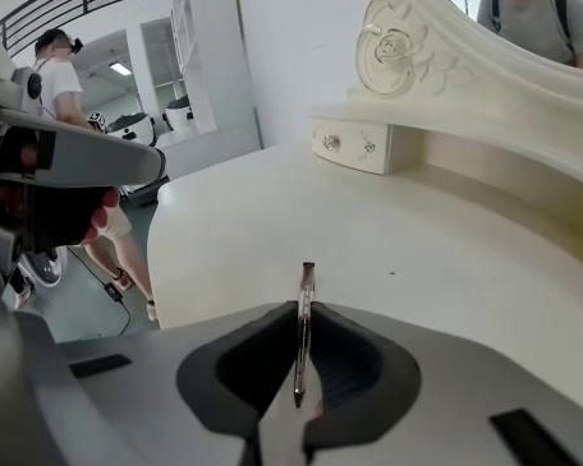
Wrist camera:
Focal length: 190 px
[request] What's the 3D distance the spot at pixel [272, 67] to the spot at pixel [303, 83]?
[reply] roughly 9.8 inches
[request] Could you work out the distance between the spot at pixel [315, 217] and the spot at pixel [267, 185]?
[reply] roughly 4.4 inches
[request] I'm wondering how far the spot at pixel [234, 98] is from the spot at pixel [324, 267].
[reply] roughly 44.2 inches
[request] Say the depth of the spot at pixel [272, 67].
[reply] roughly 25.2 inches
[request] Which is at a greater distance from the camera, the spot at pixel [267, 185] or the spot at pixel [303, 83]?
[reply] the spot at pixel [303, 83]
